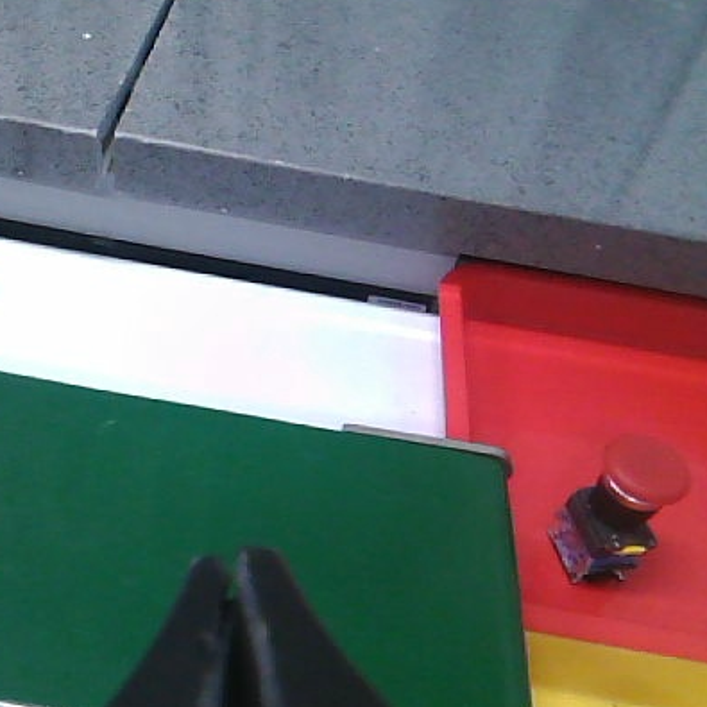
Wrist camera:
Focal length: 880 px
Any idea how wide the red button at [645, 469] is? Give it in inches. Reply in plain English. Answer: 1.5 in or so.
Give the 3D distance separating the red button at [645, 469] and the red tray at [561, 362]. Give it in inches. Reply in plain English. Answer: roughly 6.6 in
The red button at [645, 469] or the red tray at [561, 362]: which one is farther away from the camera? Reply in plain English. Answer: The red tray, I'd say.
